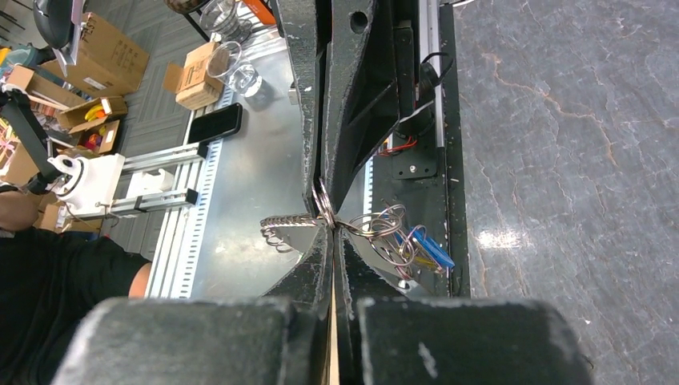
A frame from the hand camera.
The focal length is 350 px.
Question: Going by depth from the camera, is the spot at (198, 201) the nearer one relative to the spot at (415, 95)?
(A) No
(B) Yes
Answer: A

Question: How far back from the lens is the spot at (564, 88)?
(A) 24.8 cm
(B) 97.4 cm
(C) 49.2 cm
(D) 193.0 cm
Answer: C

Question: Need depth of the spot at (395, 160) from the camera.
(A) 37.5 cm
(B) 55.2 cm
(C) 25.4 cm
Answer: B

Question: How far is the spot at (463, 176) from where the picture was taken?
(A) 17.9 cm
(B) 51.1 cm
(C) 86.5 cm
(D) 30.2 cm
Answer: B

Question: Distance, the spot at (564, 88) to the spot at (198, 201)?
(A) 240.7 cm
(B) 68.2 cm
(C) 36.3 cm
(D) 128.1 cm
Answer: B

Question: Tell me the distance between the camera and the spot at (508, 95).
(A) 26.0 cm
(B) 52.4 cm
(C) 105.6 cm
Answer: B

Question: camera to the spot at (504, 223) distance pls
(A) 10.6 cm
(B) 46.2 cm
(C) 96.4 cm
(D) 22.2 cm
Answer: B

